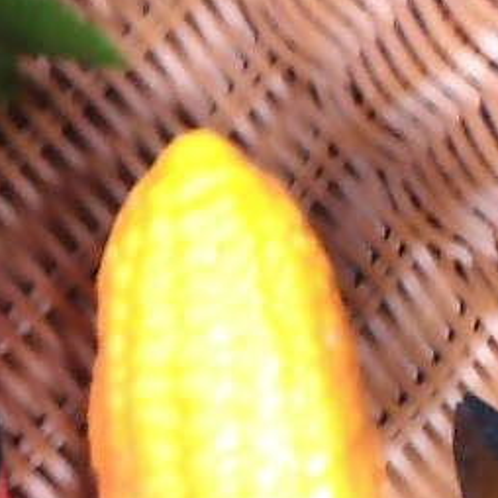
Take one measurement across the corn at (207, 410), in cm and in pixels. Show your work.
Real size ≈ 4.4 cm
Opposite edges: (89, 417), (365, 401)
Apparent size = √((365 - 89)² + (417 - 401)²) = 276 px
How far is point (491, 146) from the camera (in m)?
0.153
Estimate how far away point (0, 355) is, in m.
0.165
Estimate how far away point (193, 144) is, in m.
0.141
